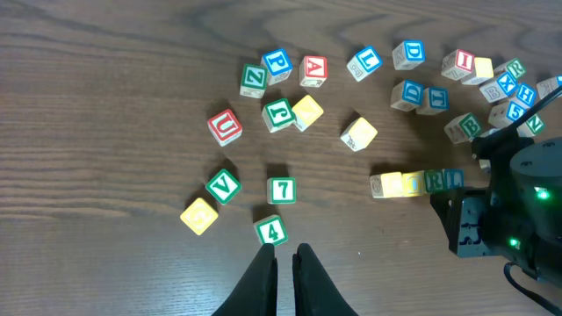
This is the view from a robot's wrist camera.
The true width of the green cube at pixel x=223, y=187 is 1 inch.
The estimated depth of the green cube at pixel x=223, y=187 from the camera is 13 inches.
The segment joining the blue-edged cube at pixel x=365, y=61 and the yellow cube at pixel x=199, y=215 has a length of 11 inches.
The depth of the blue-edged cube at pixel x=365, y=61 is 15 inches.
